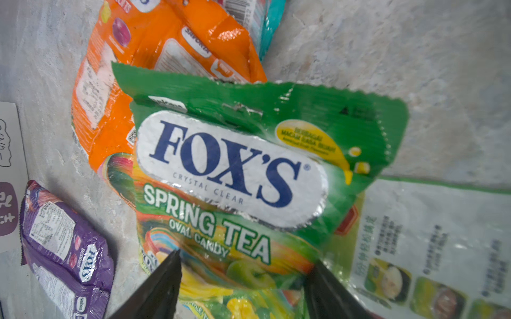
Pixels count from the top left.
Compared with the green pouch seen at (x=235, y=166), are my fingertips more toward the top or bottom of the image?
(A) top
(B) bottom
B
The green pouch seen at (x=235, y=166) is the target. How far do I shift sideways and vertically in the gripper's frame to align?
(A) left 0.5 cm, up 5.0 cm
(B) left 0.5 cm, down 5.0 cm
A
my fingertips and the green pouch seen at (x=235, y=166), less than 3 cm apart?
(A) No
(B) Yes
A
